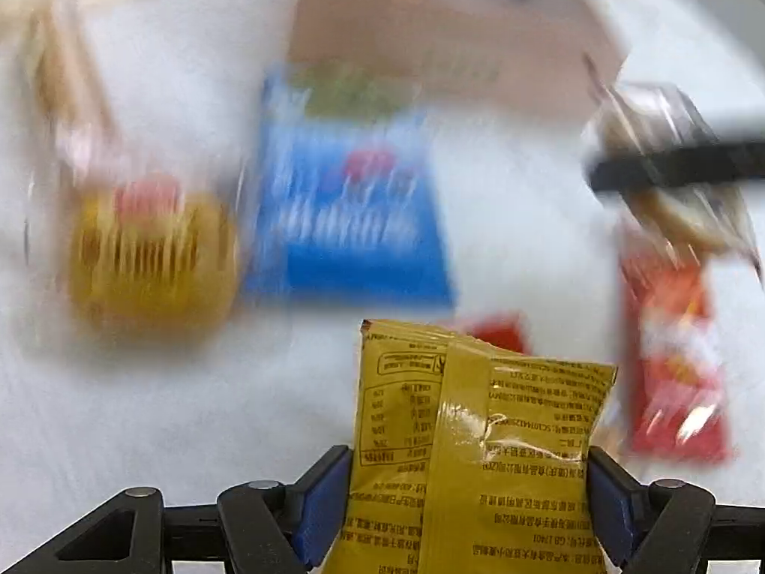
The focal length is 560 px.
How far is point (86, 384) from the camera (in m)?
0.175
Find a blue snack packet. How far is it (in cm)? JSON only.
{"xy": [346, 197], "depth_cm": 24.2}
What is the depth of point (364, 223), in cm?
24.1
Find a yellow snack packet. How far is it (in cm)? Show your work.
Position in the image: (508, 539)
Endpoints: (428, 472), (585, 487)
Span in pixels = √((585 - 428)² + (487 - 472)²) = 158 px
Real span ≈ 3.6 cm
Distance = focal length × real span / span in pixels = 560 × 3.6 / 158 = 12.8 cm
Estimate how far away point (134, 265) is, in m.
0.173
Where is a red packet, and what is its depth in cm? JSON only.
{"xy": [675, 370], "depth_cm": 27.3}
